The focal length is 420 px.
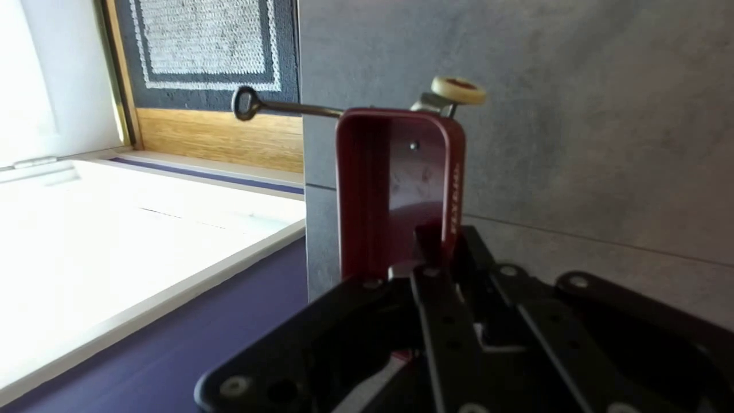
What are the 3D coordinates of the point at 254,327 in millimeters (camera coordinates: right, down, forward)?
(-172, 179, 631)

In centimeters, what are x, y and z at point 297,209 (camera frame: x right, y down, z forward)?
(-17.6, 0.3, 103.0)

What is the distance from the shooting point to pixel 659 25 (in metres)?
0.17

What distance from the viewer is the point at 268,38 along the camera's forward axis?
1254 mm

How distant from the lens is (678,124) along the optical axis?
0.584ft

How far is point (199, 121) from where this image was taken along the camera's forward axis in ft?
5.02

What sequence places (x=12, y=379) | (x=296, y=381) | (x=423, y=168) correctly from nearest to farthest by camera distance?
(x=296, y=381) < (x=423, y=168) < (x=12, y=379)

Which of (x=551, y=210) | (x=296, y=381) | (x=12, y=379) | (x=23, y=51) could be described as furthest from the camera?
(x=23, y=51)

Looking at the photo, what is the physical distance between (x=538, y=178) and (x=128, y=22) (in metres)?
1.76

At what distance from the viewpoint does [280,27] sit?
1218 millimetres

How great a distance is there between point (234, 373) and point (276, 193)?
41.26 inches

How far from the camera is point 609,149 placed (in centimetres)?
19.3

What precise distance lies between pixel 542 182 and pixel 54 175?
69.97 inches

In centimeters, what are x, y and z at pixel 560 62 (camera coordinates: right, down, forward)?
(8.7, -6.6, 19.3)

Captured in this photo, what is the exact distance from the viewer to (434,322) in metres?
0.10

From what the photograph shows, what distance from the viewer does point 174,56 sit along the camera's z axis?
57.93 inches

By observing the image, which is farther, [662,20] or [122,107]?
[122,107]

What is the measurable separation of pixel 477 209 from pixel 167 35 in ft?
5.11

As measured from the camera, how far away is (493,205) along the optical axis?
22.7 cm

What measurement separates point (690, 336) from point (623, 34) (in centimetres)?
13.6

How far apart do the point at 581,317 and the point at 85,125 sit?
1902mm

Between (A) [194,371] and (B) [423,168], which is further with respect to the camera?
(A) [194,371]

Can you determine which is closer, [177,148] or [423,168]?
[423,168]
